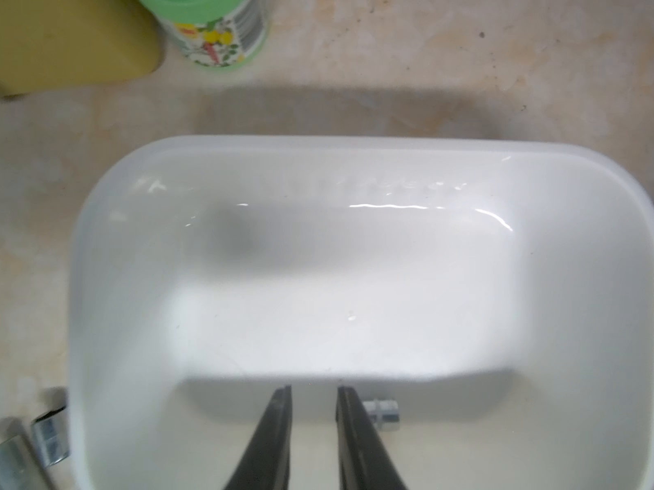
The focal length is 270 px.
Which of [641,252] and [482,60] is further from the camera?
[482,60]

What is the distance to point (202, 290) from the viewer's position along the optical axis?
0.555 ft

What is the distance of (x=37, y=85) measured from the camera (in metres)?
0.16

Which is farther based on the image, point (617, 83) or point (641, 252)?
point (617, 83)

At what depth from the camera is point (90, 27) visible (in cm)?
12.7

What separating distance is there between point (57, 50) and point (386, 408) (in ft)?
0.85

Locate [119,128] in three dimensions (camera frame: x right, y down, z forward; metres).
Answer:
(-0.129, -0.068, 0.169)

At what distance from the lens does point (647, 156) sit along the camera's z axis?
0.19 meters

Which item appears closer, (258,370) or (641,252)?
(641,252)

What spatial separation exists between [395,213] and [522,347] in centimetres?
11.8

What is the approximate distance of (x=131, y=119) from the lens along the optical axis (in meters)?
0.17

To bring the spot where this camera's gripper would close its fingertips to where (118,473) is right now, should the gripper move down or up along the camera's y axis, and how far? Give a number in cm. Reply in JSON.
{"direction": "down", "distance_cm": 4.8}

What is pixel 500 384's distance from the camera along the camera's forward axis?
0.595 ft

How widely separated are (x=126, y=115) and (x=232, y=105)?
66mm

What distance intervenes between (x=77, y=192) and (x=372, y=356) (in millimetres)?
210

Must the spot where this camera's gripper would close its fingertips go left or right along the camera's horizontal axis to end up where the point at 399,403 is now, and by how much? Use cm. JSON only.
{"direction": "right", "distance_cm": 4.9}

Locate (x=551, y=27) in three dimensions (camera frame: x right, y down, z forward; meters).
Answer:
(0.146, -0.133, 0.182)

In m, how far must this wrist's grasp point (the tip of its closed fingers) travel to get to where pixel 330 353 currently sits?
0.08

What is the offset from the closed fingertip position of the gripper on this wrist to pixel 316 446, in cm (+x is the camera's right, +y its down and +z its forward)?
(-0.5, 7.1, 8.2)

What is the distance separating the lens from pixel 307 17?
0.573 feet

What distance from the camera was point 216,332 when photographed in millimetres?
170

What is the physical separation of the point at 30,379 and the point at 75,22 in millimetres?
194

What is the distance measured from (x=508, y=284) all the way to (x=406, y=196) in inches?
3.43

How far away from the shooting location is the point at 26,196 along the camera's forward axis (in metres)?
0.17

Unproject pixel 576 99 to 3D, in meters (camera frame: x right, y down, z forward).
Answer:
(0.163, -0.089, 0.183)
